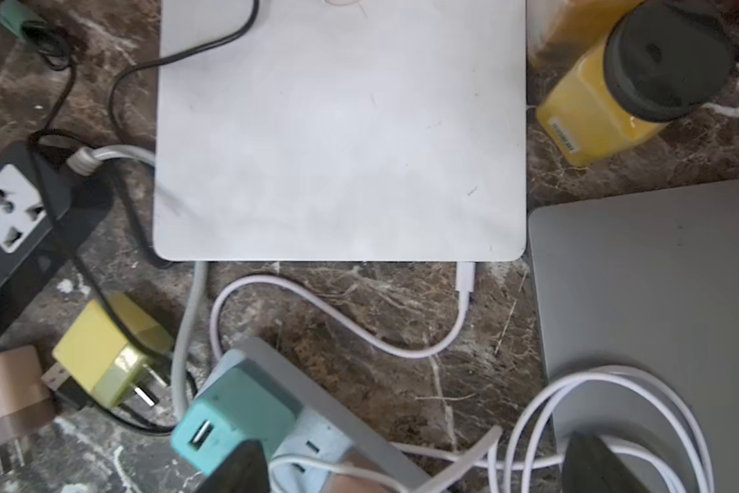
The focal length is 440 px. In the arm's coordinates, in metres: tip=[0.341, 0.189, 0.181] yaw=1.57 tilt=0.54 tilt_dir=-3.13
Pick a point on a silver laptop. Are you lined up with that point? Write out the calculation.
Silver laptop: pixel (343, 92)
Spot straight below the gripper: (422, 324)
Gap right in the image: about -0.046 m
Gap up in the image: about 0.125 m
Image right, in the arm's axes = (cos(yaw), sin(yaw)) = (cos(1.57), sin(1.57)) = (0.001, 1.000)
Image up, in the arm's axes = (-sin(yaw), cos(yaw)) = (-1.000, 0.001)
Move = gap right * image right + gap up * image up = -0.046 * (0.001, 1.000) + 0.125 * (-1.000, 0.001) = (-0.125, -0.046) m
New position = tip + move = (0.341, 0.189) + (-0.125, -0.046) = (0.216, 0.143) m
Length of the move = sqrt((-0.125)^2 + (-0.046)^2) = 0.133 m
Lined up (within 0.02 m)? 0.133 >= 0.02, so no
